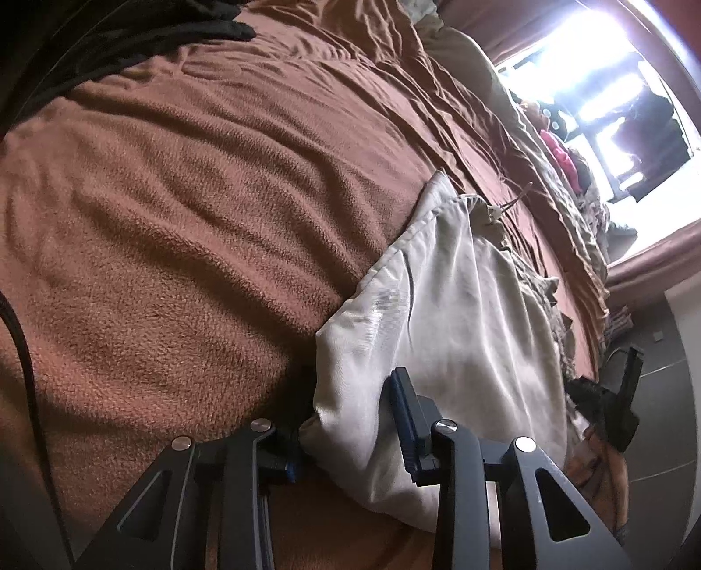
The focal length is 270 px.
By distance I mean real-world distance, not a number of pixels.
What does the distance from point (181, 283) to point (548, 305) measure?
41.5 cm

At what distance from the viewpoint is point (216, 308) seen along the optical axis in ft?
0.30

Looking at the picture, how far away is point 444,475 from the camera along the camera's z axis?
0.06 metres

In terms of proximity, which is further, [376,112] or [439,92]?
[439,92]

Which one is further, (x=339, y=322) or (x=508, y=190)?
(x=508, y=190)

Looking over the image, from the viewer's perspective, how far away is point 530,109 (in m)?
1.11

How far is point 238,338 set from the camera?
9.3cm

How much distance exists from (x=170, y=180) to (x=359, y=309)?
0.11 meters

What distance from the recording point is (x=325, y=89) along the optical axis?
21.0 cm

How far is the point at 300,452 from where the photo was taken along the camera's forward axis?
0.258 ft

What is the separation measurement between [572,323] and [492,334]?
372mm

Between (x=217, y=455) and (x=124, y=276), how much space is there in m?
0.07

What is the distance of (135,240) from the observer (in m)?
0.08

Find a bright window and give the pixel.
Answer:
(614, 96)

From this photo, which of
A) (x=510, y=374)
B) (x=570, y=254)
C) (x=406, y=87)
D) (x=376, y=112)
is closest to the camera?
(x=510, y=374)

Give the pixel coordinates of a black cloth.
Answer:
(131, 31)

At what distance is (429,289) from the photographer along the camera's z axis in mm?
159

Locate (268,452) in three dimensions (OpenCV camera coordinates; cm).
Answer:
(-2.6, 4.6, 7.1)

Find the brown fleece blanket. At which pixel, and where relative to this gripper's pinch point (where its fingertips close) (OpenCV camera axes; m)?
(197, 197), offset (-0.070, -0.082, -0.030)

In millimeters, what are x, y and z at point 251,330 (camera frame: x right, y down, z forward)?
(-38, 11, 97)
